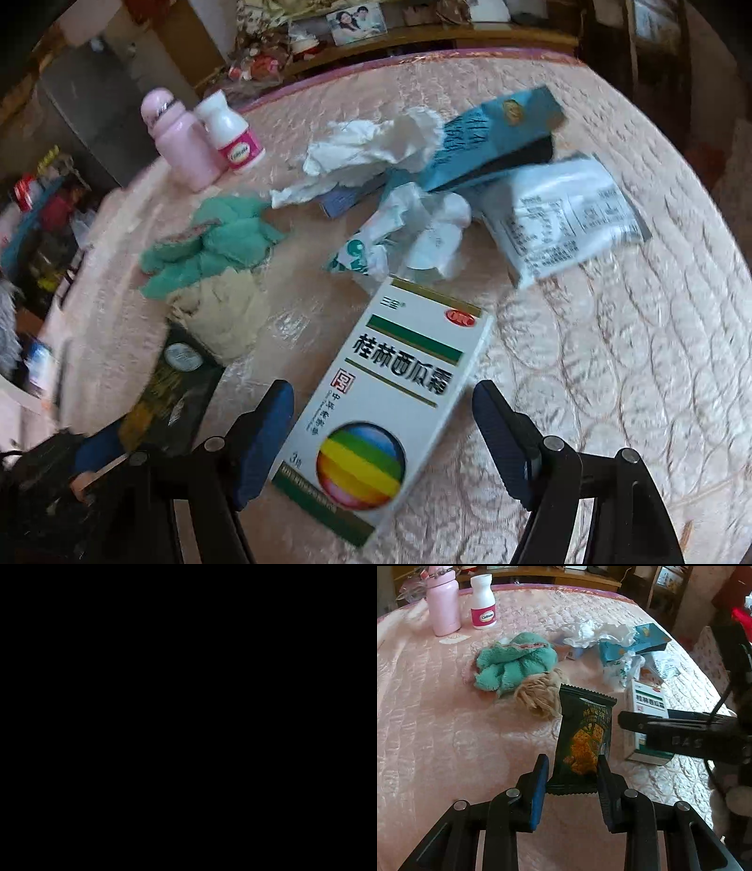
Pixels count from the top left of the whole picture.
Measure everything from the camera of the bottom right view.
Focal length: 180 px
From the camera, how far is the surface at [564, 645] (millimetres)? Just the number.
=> 250
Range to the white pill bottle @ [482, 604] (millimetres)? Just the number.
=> 249
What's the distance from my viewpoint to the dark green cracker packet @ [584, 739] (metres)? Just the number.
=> 0.118
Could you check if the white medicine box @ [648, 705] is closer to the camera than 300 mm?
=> Yep.
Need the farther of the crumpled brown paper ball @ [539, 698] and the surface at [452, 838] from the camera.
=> crumpled brown paper ball @ [539, 698]
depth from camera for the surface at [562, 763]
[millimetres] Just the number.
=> 112
